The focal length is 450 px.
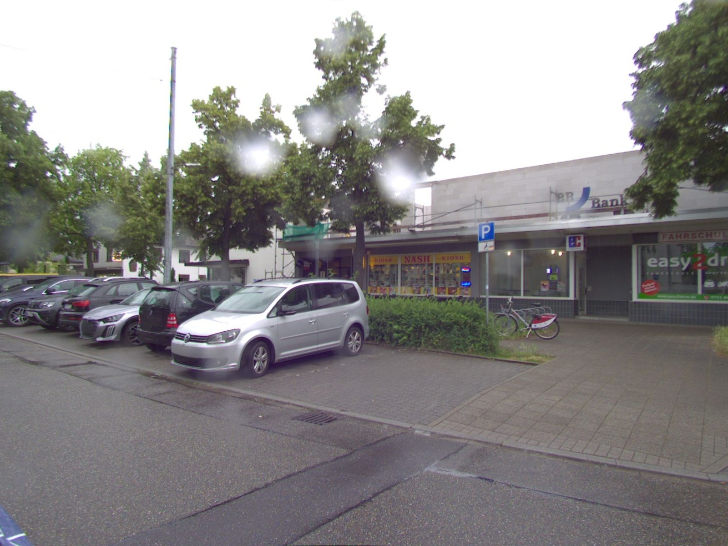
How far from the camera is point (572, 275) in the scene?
62.2 ft

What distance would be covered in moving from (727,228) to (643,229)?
2.38 m

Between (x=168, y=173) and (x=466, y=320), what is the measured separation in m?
17.9

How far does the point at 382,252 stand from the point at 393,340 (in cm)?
1373

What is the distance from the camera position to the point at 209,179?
20260mm

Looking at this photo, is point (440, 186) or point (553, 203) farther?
point (440, 186)

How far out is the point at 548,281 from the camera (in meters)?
19.5

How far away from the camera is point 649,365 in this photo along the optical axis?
869 centimetres

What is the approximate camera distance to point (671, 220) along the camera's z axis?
15.8 m

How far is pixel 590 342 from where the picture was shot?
40.0 ft

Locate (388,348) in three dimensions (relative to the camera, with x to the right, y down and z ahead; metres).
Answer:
(0.57, 1.74, 10.85)

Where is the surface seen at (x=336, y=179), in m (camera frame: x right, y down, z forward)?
(-1.16, -3.87, 19.19)

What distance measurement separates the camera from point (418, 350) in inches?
410

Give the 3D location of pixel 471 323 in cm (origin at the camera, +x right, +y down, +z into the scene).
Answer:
(241, 112, 1044)

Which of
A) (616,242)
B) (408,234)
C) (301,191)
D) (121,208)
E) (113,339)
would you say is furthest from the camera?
(121,208)

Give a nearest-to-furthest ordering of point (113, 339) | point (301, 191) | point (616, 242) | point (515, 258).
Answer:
1. point (113, 339)
2. point (301, 191)
3. point (616, 242)
4. point (515, 258)

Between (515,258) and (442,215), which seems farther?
(515,258)

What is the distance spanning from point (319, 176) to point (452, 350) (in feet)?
26.6

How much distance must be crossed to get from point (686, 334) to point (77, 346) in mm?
17023

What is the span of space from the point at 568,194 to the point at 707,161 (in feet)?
27.2

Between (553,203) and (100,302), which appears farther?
(553,203)

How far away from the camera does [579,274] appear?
1932 cm

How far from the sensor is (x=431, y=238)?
70.0 ft
